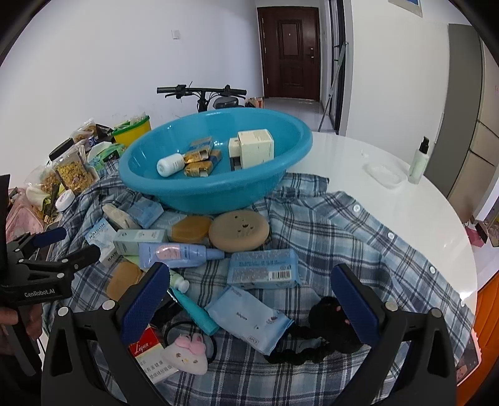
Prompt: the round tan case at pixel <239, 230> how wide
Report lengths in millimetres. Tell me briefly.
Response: Probably around 81 mm.

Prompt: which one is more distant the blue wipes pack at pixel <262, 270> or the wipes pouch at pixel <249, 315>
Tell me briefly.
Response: The blue wipes pack, it's more distant.

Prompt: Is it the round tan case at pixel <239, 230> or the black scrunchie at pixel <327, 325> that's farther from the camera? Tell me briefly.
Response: The round tan case is farther.

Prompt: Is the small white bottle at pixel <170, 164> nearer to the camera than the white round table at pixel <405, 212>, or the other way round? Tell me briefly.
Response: The closer one is the white round table.

